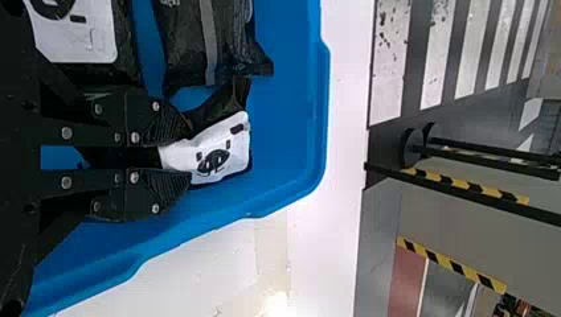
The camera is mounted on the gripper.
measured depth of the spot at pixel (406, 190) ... 8 feet
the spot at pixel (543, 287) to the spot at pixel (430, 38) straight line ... 6 feet
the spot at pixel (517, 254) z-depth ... 6 feet
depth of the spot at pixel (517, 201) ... 6 feet
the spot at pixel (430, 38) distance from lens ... 7 feet
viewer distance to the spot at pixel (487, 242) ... 7 feet
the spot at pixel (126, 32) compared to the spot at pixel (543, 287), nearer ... the spot at pixel (126, 32)
